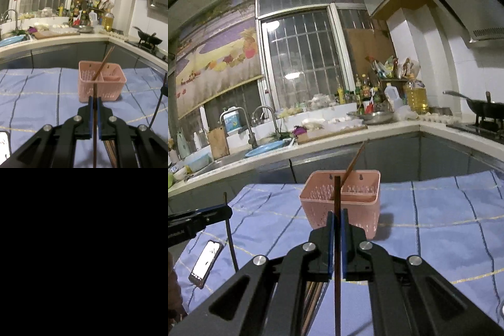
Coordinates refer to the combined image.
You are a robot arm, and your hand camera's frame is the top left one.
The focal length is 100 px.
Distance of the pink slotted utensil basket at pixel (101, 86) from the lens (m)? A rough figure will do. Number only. 0.31
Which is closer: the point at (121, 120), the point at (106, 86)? point at (121, 120)
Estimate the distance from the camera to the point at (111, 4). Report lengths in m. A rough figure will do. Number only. 0.93
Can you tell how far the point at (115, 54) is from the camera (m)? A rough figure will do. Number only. 0.91
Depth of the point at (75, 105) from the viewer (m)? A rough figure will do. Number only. 0.34
